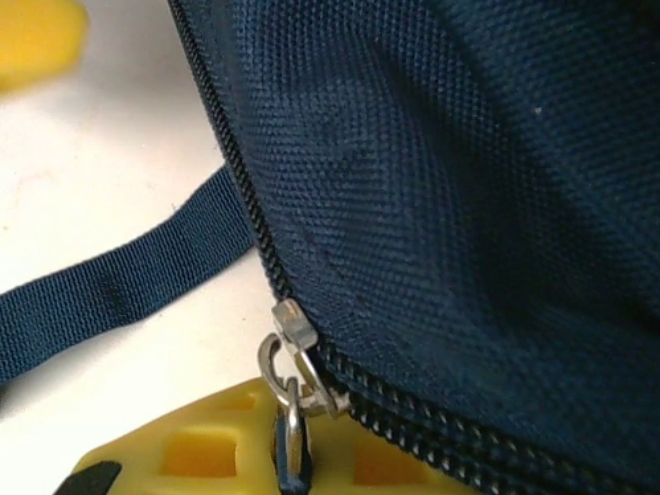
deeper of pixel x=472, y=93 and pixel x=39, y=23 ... pixel x=39, y=23
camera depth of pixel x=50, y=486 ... 13.2 centimeters
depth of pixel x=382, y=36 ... 7.6 centimeters
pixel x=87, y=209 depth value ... 16.1 centimeters
